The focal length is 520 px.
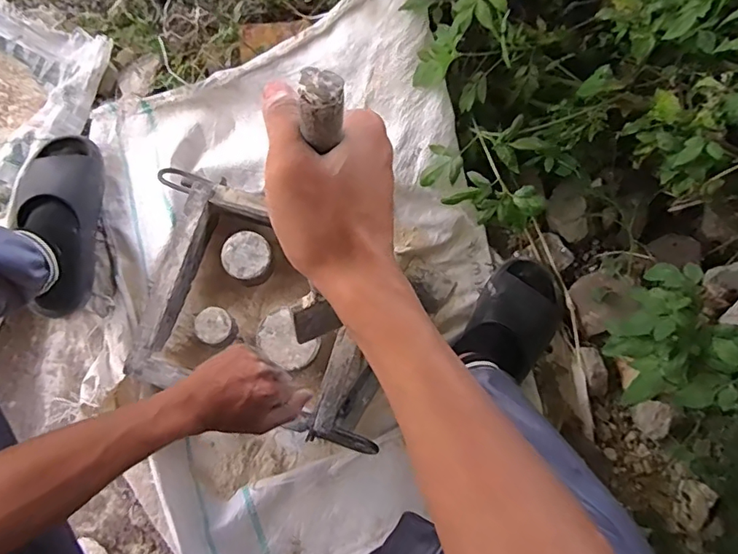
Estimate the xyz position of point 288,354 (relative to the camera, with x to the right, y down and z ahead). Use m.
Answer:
(-0.093, 0.090, 0.590)

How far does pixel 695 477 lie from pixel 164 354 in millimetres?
679

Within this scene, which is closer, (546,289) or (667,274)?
(667,274)

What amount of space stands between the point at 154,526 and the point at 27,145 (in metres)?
0.559

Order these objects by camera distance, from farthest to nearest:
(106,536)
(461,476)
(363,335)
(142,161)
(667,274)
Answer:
(142,161)
(106,536)
(667,274)
(363,335)
(461,476)

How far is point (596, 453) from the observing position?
68.3 centimetres

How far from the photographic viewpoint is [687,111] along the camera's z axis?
21.37 inches

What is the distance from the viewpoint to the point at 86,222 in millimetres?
698

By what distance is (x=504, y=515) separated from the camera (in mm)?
202

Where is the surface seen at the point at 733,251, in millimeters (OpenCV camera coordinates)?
(466, -32, 688)

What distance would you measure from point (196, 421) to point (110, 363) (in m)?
0.271

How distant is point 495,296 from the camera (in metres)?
0.683

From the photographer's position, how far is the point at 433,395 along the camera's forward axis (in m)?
0.220

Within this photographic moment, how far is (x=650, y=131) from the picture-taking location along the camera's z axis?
596mm

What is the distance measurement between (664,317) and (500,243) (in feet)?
0.889

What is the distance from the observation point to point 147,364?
57.2 centimetres

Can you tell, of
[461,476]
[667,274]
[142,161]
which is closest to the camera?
[461,476]

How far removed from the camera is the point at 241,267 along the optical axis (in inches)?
23.80

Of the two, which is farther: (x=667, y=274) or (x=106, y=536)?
(x=106, y=536)

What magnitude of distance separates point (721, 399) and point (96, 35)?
0.913 m

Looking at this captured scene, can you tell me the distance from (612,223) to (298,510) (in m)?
0.565

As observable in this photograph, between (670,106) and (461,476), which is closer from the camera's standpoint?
(461,476)

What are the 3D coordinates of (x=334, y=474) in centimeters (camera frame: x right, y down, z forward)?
(-4.7, 25.9, 67.5)
